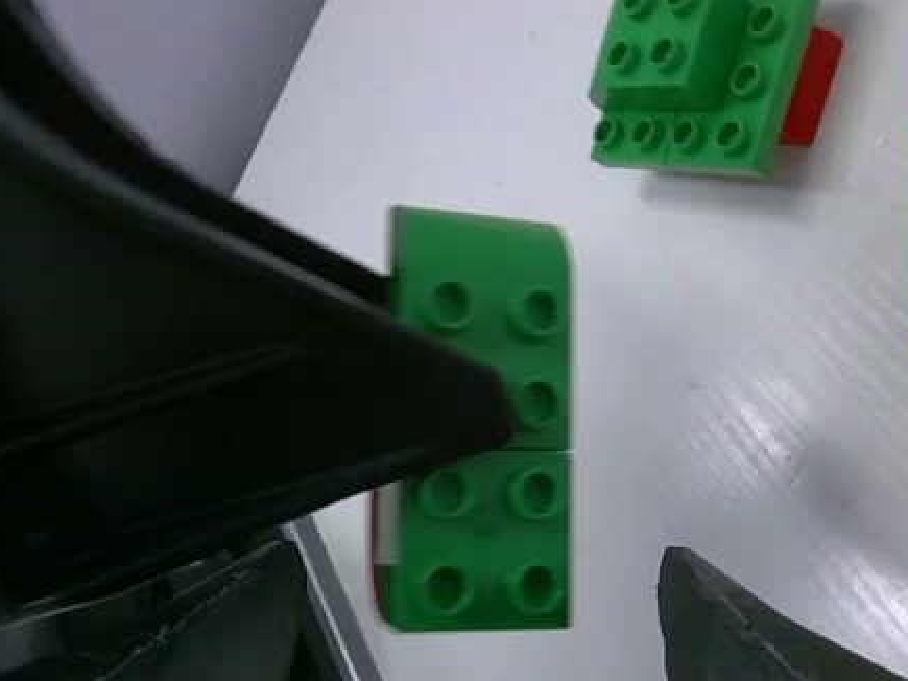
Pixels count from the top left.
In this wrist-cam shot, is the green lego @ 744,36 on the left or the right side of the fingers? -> Easy: right.
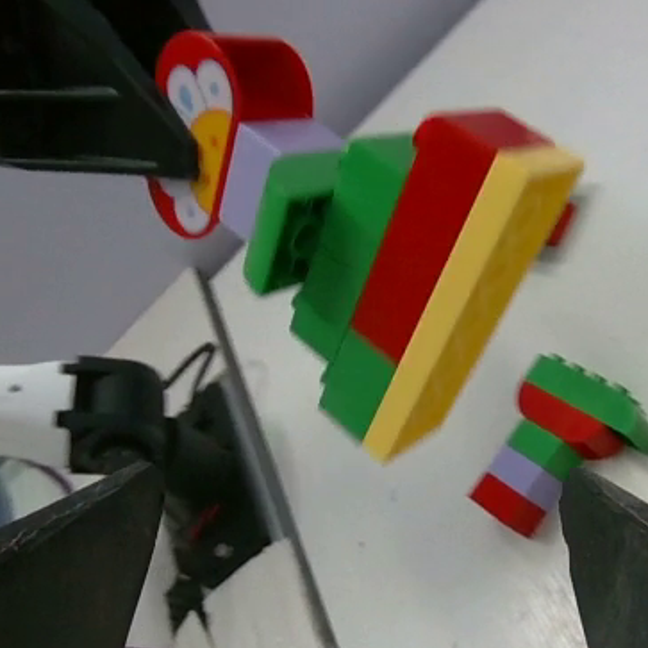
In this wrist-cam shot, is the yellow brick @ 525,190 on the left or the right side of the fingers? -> Easy: right.
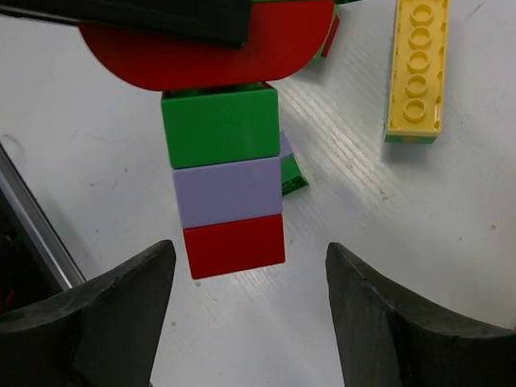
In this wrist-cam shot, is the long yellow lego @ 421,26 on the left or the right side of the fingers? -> Easy: right.
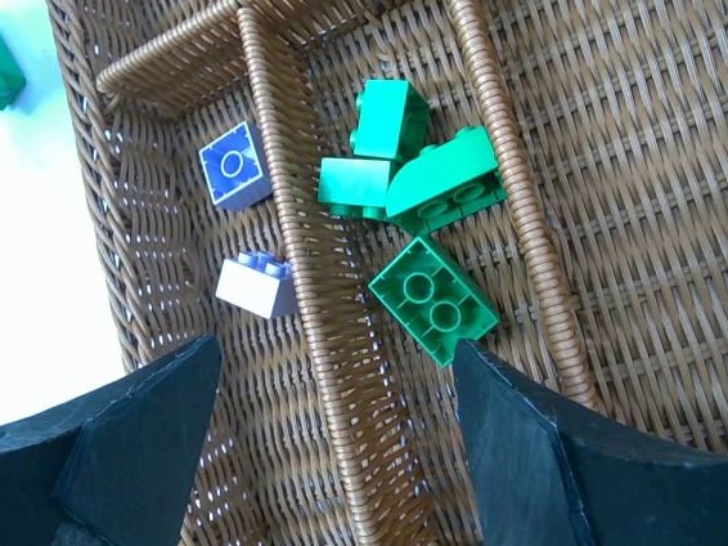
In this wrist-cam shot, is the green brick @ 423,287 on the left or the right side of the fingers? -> Easy: right.
